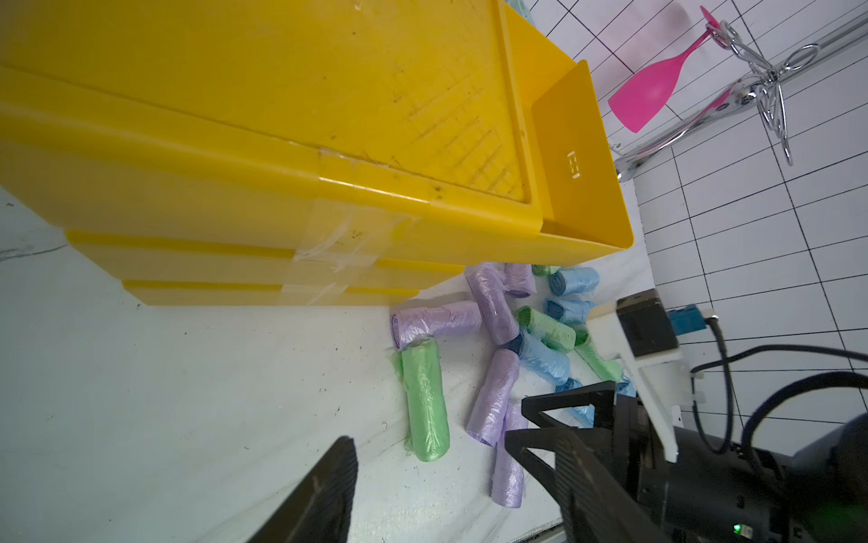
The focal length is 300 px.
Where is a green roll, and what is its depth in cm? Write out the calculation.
Pixel: (420, 357)
Opposite edges: (407, 402), (444, 397)
Size in pixels = sqrt((444 - 407)^2 + (402 - 397)^2) = 37 px
Actual size: about 3.8 cm
Depth = focal length * actual size / size in pixels = 300 * 3.8 / 37 = 30.8 cm
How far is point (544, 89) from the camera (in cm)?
32.8
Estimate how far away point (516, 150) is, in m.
0.18
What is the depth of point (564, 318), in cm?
47.6
